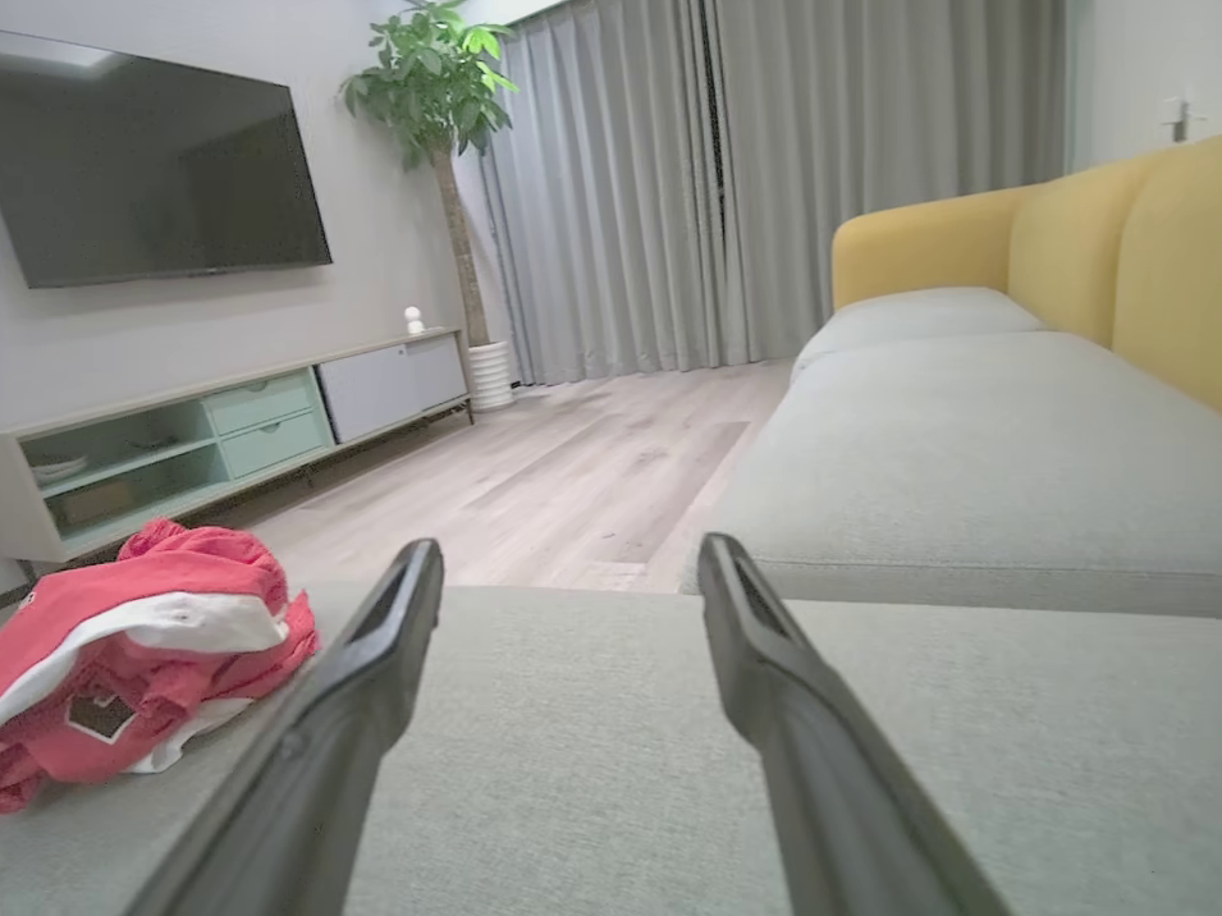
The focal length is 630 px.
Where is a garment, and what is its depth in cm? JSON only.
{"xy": [127, 641], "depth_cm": 33.4}
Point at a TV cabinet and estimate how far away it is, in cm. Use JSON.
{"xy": [215, 435], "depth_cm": 201.4}
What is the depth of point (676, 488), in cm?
177.4
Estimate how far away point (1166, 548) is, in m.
0.466
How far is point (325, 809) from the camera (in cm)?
6.6
